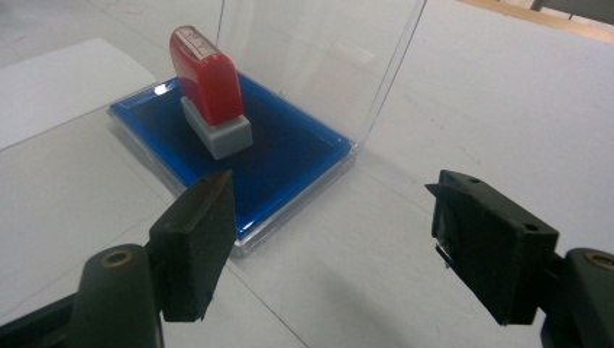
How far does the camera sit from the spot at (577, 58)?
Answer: Around 28.5 centimeters.
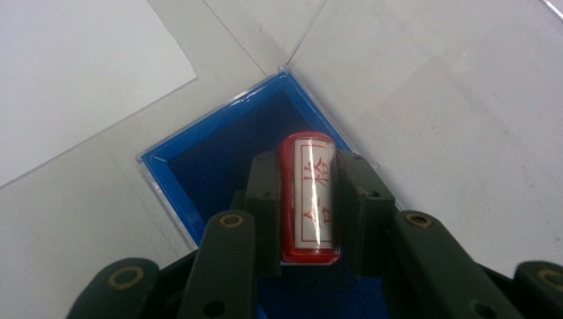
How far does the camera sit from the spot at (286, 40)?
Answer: Around 17.3 centimeters.
